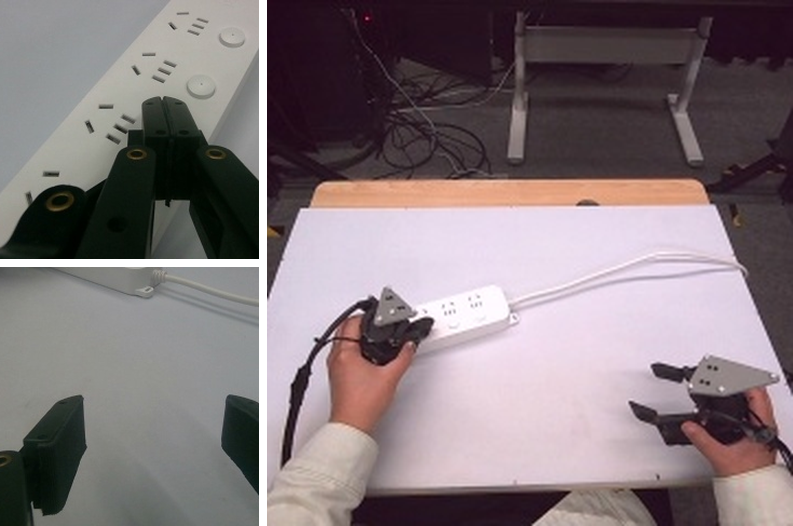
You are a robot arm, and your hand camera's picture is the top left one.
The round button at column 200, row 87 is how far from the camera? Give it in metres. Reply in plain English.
The distance from the camera to the round button at column 200, row 87 is 0.121 m.

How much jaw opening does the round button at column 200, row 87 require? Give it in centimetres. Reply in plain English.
In reality, the round button at column 200, row 87 is 1.4 cm wide.

